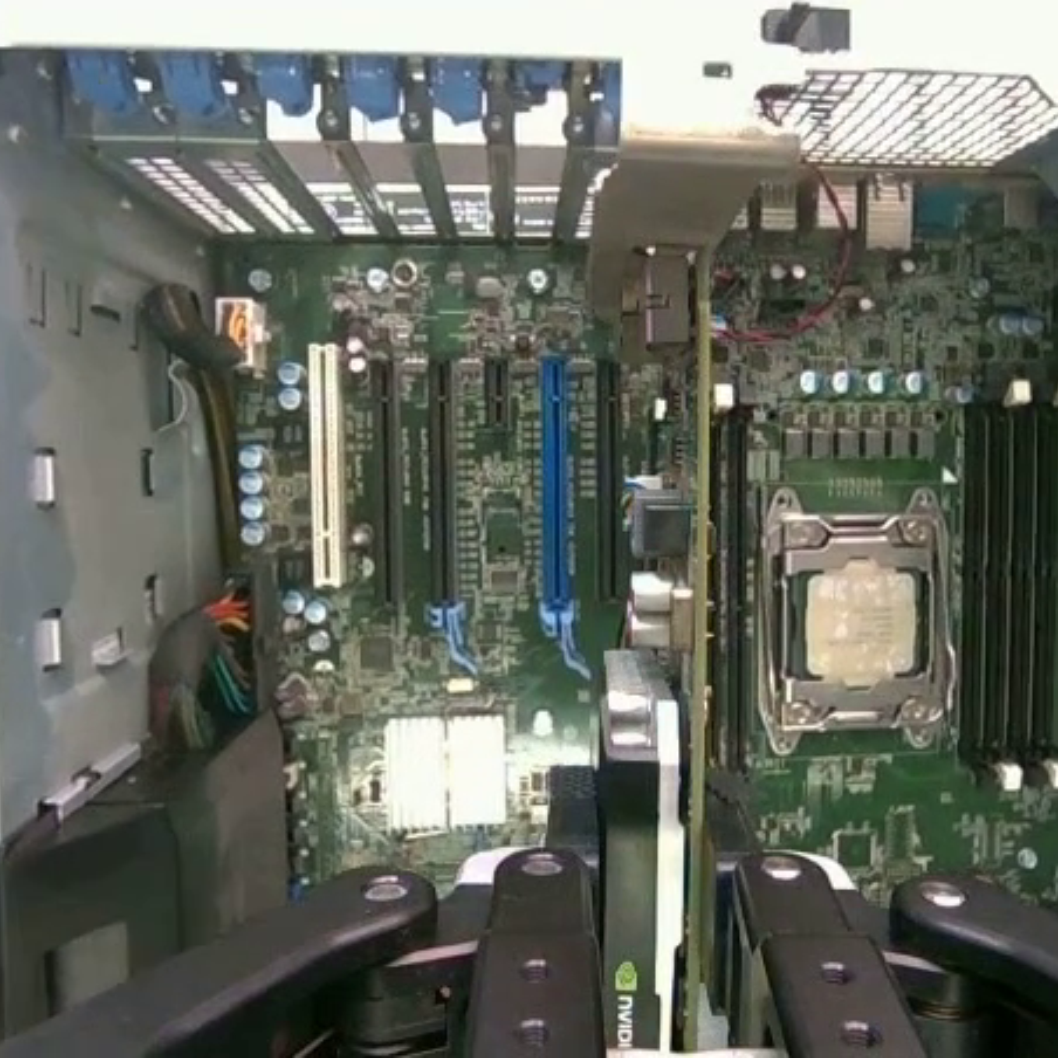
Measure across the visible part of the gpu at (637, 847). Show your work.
Actual size ~ 1.1 cm
Opposite edges: (603, 849), (683, 846)
Size in the image = sqrt((683 - 603)**2 + (849 - 846)**2) = 80 px
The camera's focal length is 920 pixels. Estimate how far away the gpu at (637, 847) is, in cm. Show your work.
Depth = focal length * actual size / size in the image = 920 * 1.1 / 80 = 12.7 cm
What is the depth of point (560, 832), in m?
0.12
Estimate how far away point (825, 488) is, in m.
0.35
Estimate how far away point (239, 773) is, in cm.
27.4
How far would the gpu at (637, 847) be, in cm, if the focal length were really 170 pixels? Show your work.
Depth = focal length * actual size / size in the image = 170 * 1.1 / 80 = 2.3 cm
